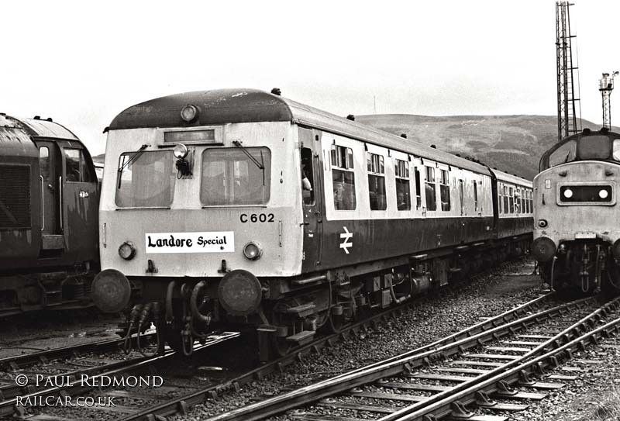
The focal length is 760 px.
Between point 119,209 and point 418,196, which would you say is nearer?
point 119,209

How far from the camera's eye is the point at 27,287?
1341 centimetres

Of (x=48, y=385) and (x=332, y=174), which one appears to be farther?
(x=332, y=174)

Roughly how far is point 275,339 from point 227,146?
7.83 feet

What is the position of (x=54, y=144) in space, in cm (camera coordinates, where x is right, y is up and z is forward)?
(-469, 121, 1402)

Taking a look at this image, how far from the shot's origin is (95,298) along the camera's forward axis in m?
8.98

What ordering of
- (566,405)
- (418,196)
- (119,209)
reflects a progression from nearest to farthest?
(566,405)
(119,209)
(418,196)

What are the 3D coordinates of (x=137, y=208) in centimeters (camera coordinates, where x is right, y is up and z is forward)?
(-207, 3, 916)

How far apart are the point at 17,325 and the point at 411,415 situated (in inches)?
388

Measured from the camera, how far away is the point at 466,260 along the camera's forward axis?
1964 cm

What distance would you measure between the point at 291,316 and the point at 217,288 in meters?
0.98

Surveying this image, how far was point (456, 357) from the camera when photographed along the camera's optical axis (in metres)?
10.1

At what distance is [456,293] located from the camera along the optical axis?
57.8ft

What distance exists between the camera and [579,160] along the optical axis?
16.3 m

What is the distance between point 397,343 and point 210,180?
4089mm

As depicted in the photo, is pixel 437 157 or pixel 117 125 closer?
pixel 117 125

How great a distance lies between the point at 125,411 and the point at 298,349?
2923 mm

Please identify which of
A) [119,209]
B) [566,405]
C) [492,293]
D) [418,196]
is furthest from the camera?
[492,293]

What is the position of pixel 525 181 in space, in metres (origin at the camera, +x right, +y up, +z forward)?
(8.65, 1.18, 30.69)

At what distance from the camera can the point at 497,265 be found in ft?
82.8

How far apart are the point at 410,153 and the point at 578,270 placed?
185 inches

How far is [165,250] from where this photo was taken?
903 centimetres

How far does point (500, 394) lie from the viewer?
808 centimetres
